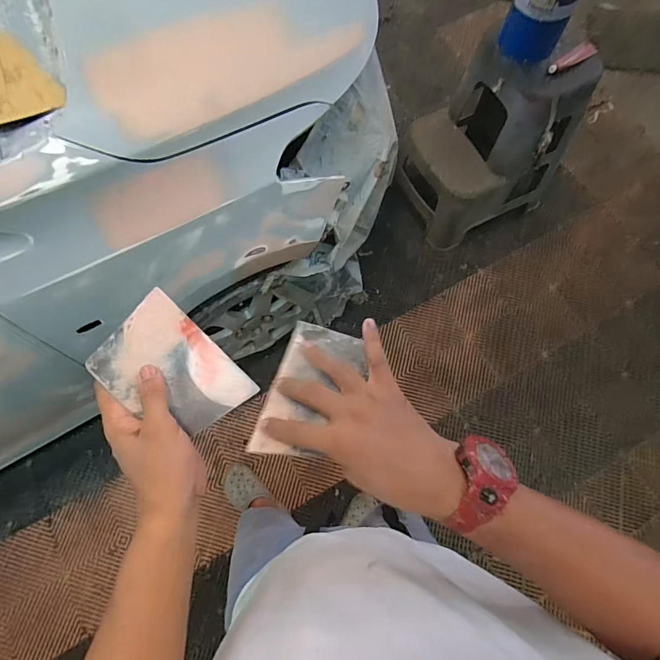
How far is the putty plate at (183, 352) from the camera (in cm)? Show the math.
Endpoints: (119, 326), (216, 422)
Physical size ~ 13.3 cm
Size in the image = sqrt((216 - 119)**2 + (422 - 326)**2) = 136 px
Focal length ~ 410 px
Depth = focal length * physical size / size in the image = 410 * 13.3 / 136 = 40.1 cm
